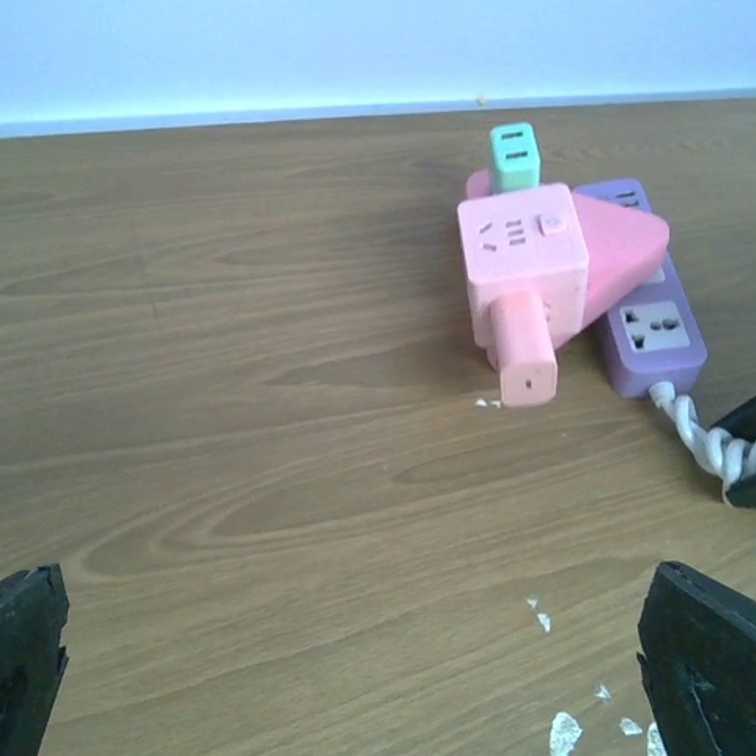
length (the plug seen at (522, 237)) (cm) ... 11.0
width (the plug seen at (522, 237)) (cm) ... 5.5
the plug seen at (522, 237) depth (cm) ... 30.7
